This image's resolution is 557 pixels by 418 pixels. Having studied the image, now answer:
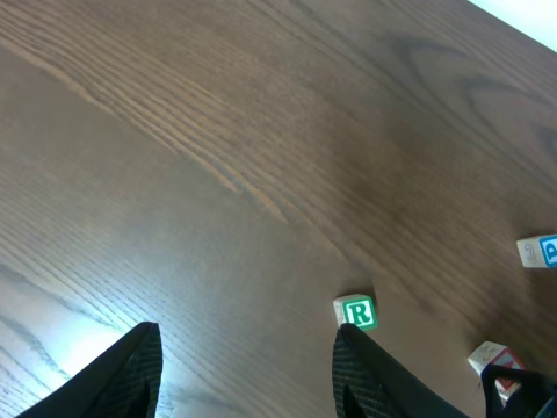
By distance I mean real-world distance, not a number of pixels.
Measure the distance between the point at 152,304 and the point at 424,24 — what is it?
0.446m

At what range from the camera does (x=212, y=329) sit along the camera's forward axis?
378 mm

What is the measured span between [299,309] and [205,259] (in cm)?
11.0

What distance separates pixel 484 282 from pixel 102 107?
45.6 cm

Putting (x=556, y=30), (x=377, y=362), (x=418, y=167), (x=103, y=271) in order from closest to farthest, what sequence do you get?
1. (x=377, y=362)
2. (x=103, y=271)
3. (x=418, y=167)
4. (x=556, y=30)

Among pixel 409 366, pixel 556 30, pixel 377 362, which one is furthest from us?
pixel 556 30

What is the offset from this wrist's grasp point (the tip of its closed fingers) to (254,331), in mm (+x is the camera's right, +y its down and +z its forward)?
(-15, 91, 289)

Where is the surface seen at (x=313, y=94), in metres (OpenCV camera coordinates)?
(0.039, -0.129, 0.431)

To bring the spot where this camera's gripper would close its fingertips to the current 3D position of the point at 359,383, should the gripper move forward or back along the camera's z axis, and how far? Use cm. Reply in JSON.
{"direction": "back", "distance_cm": 1.9}

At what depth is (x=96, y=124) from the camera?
1.289ft

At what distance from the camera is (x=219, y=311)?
0.382 metres

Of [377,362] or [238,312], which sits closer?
[377,362]

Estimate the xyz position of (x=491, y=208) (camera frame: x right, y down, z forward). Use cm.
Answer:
(23.4, -0.1, 43.8)

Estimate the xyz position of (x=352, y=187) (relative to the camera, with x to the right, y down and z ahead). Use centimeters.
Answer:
(7.9, -2.3, 42.0)

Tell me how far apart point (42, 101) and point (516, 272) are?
55.0 centimetres

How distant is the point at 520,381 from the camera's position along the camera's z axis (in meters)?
0.311

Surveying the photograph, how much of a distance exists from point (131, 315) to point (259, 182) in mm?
190

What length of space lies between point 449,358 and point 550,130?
0.941 ft

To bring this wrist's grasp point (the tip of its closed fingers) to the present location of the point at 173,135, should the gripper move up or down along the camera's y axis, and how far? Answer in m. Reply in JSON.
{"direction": "up", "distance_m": 0.114}

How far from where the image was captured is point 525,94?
466 mm

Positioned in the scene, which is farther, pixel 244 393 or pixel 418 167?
pixel 418 167

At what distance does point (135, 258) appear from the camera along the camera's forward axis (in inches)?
14.88

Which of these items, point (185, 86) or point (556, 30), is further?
point (556, 30)

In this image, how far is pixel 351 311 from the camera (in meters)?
0.369

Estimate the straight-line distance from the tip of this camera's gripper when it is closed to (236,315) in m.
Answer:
0.300

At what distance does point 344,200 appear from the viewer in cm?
41.7

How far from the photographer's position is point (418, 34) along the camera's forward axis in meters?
0.460
